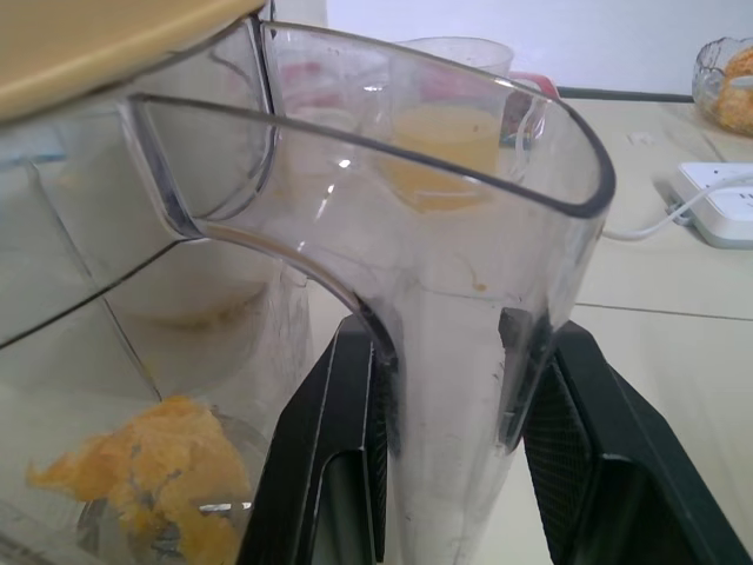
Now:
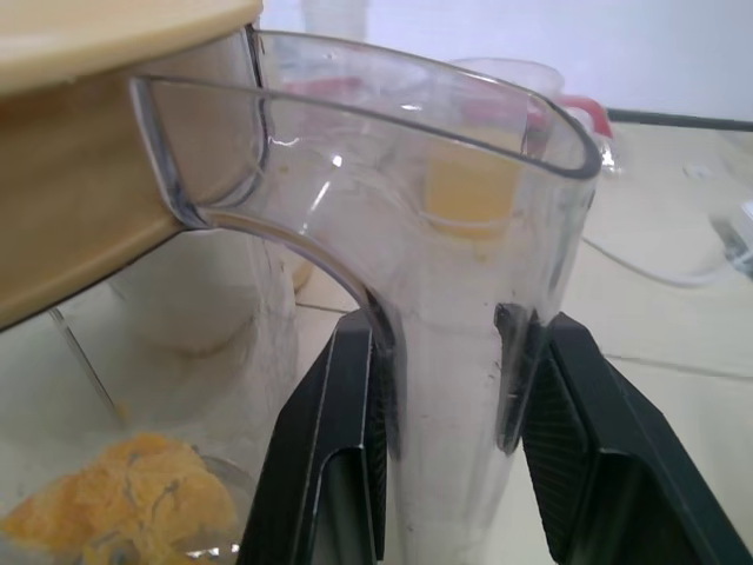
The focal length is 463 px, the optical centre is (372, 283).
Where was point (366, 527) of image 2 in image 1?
on the gripper
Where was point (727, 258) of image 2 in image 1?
[668, 213]
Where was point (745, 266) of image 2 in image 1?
[683, 219]
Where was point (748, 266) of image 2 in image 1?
[686, 219]
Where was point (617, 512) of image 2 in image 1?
on the gripper
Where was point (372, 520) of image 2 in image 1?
on the gripper
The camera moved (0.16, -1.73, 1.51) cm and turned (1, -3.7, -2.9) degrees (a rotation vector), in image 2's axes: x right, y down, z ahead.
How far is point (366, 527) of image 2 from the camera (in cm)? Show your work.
Match in image 1: it moves with the camera, so can't triangulate
Estimated depth ≈ 6.5 cm
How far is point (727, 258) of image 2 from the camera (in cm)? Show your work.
Match in image 1: (668, 213)
Lens distortion: small
Without the rotation = (668, 213) rotated by (-1, 3.7, 2.9) degrees = (714, 235)
Disparity in y = 235 - 258 = -23 px
Pixels from centre = 235 - 283 = -48 px
Depth = (focal length × move down - pixels from centre × move ahead) / disparity = (463 × (-1.73) - (-48) × 1.51) / (-23) = (-800.99 - (-72.48)) / (-23) = -728.51 / (-23) = 31.7 cm
